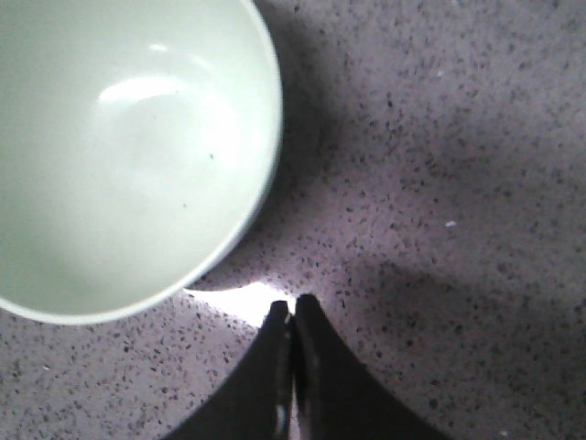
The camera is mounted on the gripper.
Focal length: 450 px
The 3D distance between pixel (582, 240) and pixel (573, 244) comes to 3mm.
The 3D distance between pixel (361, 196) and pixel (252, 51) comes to 71mm.
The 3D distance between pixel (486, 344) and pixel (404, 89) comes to 104mm.
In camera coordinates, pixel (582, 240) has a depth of 167mm.
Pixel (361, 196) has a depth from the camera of 184mm.
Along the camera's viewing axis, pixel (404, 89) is 186mm out.
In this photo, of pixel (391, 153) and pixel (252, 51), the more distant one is pixel (391, 153).
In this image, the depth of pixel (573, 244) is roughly 167mm.
